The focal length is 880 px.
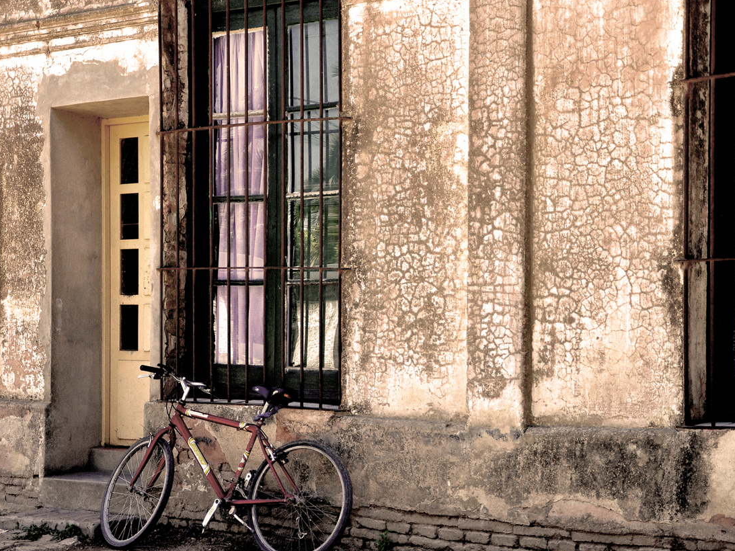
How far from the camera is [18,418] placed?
6.69 meters

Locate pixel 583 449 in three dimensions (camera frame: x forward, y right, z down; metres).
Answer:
(4.65, 1.17, 0.94)

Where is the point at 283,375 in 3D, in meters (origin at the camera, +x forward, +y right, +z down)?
(5.90, -0.56, 0.67)

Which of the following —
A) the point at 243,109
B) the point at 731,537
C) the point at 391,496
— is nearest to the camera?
the point at 731,537

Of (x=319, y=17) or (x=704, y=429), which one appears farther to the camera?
(x=319, y=17)

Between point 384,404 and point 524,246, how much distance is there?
4.29ft

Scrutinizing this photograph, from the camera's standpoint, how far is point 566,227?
480 cm

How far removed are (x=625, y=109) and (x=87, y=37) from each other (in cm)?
397

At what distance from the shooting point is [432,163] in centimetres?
521

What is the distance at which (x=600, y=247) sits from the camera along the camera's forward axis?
470 centimetres

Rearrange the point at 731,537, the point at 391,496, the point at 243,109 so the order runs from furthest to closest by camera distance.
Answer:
the point at 243,109 > the point at 391,496 > the point at 731,537

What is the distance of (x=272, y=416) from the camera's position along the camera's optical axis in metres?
5.51

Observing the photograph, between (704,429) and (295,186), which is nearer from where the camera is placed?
(704,429)

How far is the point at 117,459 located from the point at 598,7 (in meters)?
4.61

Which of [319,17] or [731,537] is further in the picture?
[319,17]

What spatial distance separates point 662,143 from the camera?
15.0 feet

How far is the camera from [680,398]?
14.7 feet

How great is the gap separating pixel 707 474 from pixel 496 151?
208 centimetres

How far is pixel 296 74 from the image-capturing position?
19.4ft

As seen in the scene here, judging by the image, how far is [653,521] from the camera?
4465 millimetres

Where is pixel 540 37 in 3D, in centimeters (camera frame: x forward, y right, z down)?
(491, 97, -133)

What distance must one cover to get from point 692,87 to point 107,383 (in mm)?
4735

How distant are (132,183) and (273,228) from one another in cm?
148
